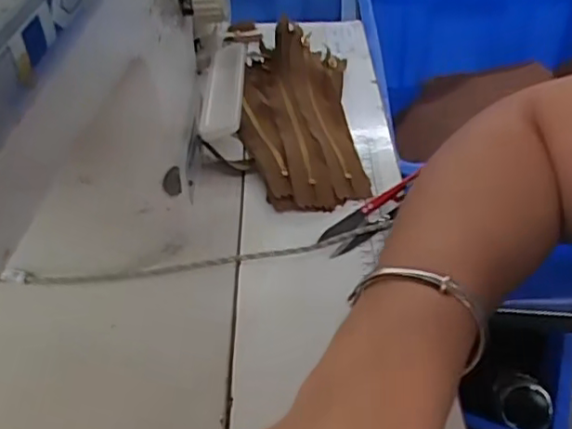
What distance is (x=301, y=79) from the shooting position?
480 mm

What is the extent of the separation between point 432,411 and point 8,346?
22.9 cm

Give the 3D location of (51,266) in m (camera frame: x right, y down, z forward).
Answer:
(-0.137, 0.030, 0.367)

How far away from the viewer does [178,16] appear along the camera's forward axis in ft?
1.20

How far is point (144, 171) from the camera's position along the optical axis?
13.12 inches

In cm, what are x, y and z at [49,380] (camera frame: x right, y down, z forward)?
(-11.9, 8.4, 31.6)

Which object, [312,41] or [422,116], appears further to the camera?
[422,116]

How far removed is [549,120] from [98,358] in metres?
0.27

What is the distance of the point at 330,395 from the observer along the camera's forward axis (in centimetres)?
21.9

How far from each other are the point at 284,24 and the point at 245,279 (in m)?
0.26

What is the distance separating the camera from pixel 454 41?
93.9cm

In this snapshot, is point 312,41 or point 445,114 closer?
point 312,41

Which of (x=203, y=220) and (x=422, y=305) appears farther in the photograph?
(x=203, y=220)

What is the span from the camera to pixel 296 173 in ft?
1.36

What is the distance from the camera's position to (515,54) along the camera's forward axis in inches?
37.29

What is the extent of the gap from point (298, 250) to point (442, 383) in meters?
0.16

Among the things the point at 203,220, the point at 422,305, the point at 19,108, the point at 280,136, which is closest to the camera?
the point at 19,108

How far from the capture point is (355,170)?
1.401ft

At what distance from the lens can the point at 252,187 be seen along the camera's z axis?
42.2 cm

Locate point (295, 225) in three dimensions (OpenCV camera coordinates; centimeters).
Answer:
(0.6, 0.7, 39.6)

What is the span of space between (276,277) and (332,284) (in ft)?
0.11

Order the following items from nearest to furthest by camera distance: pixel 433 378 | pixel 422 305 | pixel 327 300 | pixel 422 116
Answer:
pixel 433 378, pixel 422 305, pixel 327 300, pixel 422 116

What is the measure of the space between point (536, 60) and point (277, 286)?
2.490 feet
